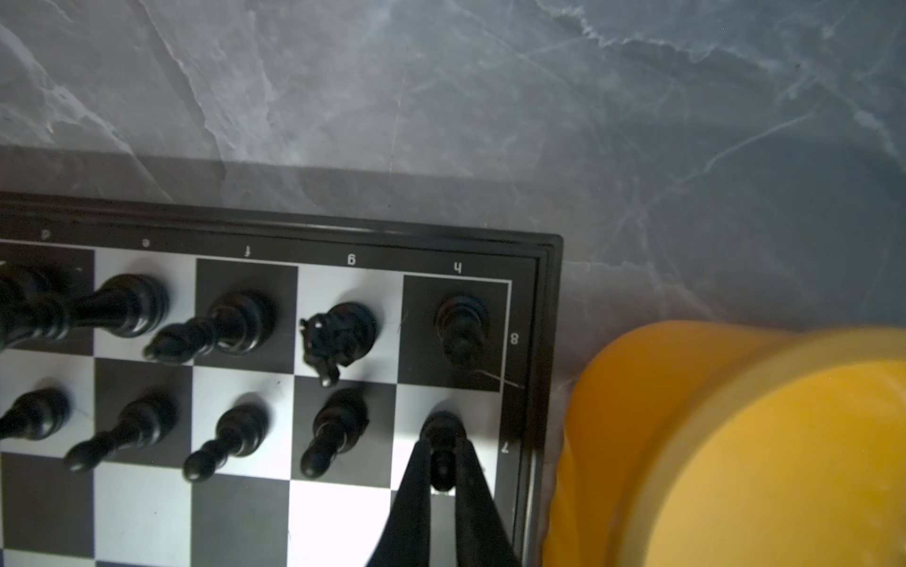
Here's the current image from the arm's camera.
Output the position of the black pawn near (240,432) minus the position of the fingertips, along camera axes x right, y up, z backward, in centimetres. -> (-6.5, 0.2, -0.9)
